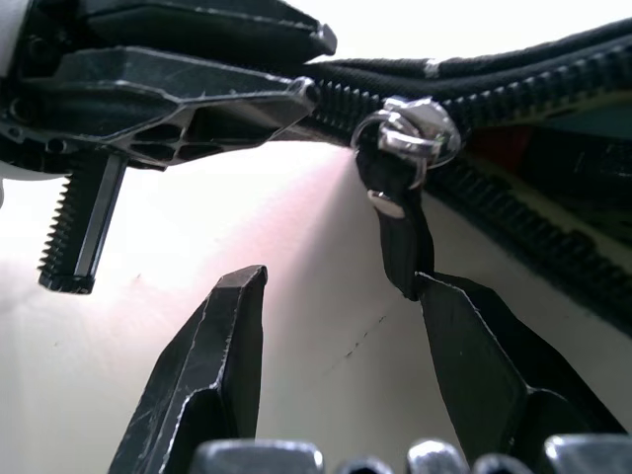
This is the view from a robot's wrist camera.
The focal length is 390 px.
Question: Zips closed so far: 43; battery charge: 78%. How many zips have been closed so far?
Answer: 43 zips

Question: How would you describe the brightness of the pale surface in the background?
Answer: The pale surface is very bright and appears washed out in places.

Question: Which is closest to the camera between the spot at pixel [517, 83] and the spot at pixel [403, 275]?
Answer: the spot at pixel [517, 83]

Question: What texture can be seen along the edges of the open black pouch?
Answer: The edges are lined with rows of small, ridged black zipper teeth.

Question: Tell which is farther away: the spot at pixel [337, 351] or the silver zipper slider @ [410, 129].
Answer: the spot at pixel [337, 351]

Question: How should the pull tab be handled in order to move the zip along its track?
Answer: It should be gripped firmly and drawn steadily along the line of the teeth.

